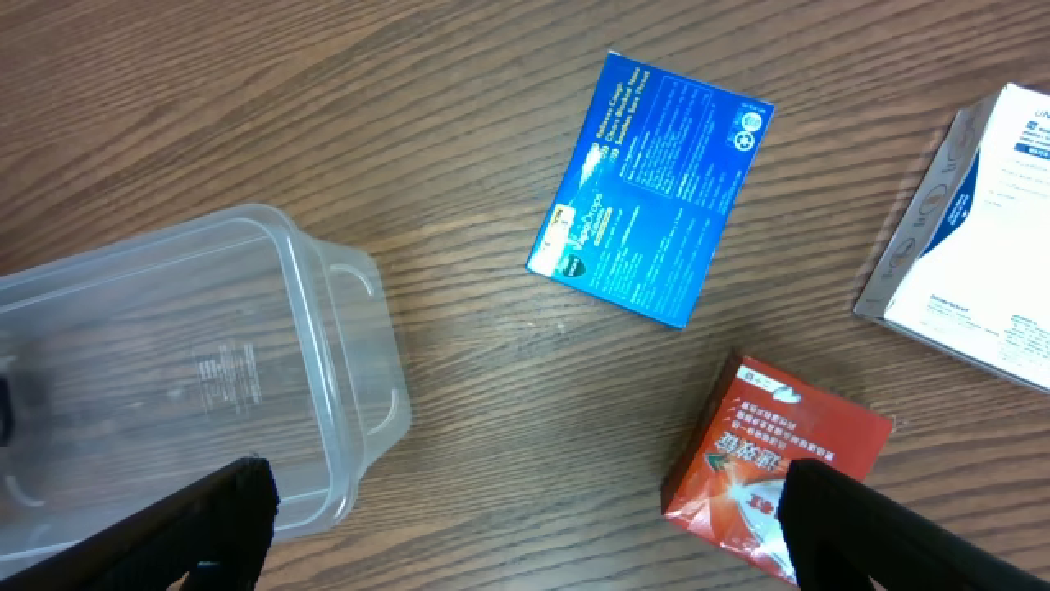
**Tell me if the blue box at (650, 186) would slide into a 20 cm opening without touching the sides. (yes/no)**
yes

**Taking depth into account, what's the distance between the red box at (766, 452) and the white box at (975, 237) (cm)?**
12.5 cm

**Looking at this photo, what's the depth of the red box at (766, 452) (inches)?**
9.5 in

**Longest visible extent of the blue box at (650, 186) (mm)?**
111 mm

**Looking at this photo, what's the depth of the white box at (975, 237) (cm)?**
22.0 cm

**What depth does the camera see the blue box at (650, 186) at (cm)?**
25.1 cm

